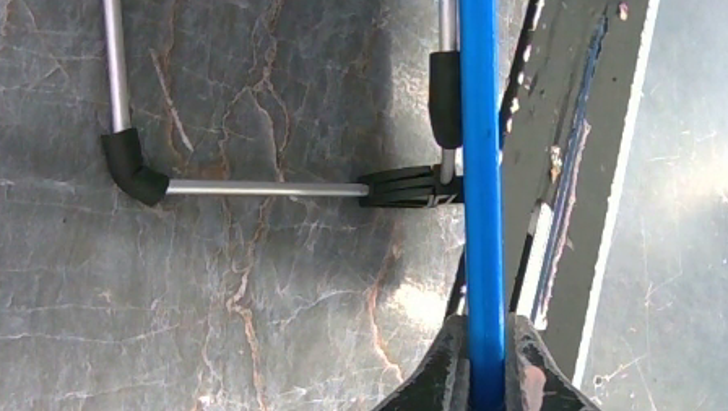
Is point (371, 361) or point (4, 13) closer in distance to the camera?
point (4, 13)

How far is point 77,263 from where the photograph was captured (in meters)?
0.231

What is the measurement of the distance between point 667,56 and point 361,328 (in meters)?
0.353

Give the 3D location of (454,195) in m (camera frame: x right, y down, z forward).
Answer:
(0.042, -0.005, 0.322)

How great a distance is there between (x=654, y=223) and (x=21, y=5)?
41.3 cm

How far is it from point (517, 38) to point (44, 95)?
0.806ft

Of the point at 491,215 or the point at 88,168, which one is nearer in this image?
the point at 491,215

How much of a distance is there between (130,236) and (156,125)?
0.122 feet

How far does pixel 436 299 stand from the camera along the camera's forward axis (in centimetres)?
33.7

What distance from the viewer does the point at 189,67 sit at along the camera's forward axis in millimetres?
257

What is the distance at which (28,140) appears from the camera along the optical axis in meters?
0.224

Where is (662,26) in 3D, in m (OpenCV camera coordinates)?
(0.225, -0.136, 0.507)

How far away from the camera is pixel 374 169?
0.311m

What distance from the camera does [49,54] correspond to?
9.00 inches

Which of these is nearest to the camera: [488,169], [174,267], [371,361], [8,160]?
[488,169]

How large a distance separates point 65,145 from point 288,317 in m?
0.099

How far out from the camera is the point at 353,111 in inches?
12.00

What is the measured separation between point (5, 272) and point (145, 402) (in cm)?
5.9

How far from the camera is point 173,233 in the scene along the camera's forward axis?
25.2cm

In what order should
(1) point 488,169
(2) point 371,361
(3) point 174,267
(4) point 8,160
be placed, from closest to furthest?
1. (1) point 488,169
2. (4) point 8,160
3. (3) point 174,267
4. (2) point 371,361

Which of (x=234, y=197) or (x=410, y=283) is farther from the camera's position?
(x=410, y=283)

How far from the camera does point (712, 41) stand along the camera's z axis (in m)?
0.579

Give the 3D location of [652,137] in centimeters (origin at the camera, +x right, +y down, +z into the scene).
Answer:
(21.1, -5.1, 49.1)
